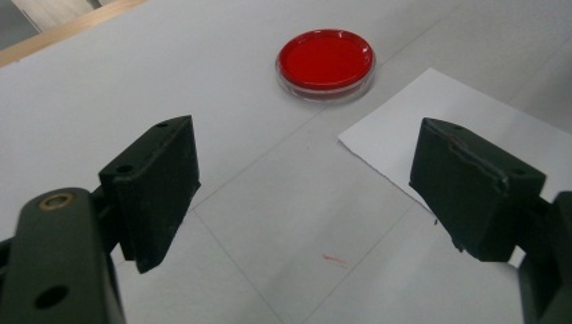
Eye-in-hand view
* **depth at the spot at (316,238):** 16.3 centimetres
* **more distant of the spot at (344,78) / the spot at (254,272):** the spot at (344,78)
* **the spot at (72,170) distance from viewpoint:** 21.1 centimetres
